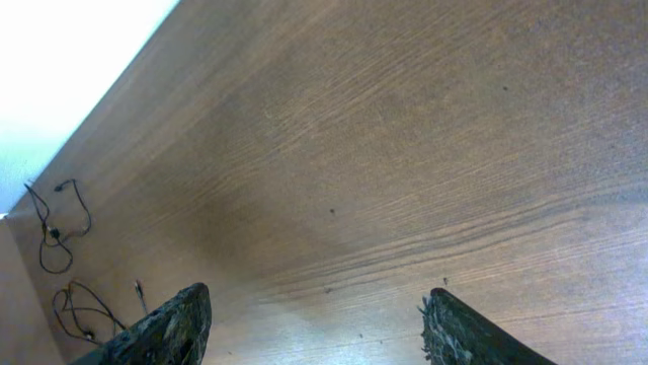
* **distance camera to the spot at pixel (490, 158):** 0.285 m
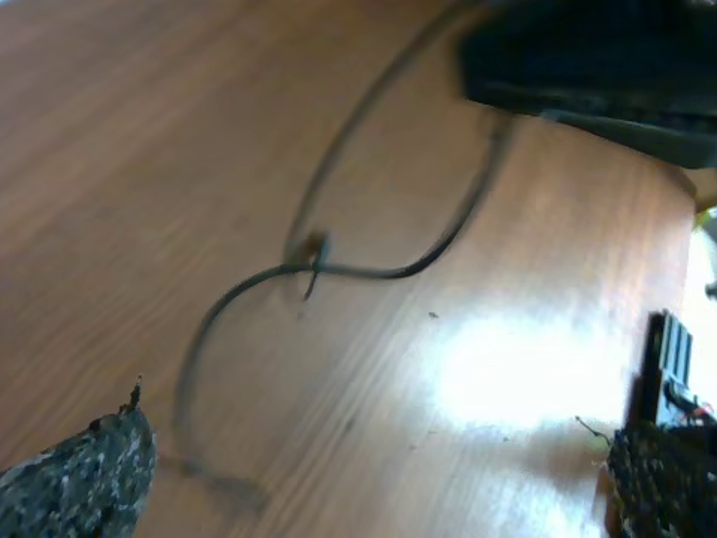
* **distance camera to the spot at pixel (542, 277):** 0.573 m
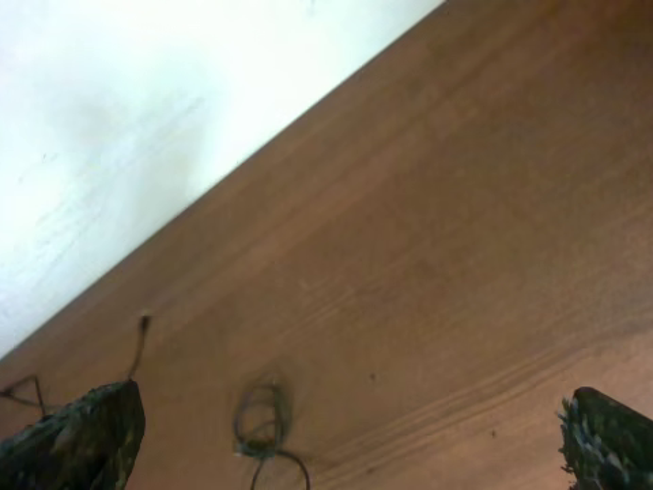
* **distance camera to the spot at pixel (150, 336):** 0.646 m
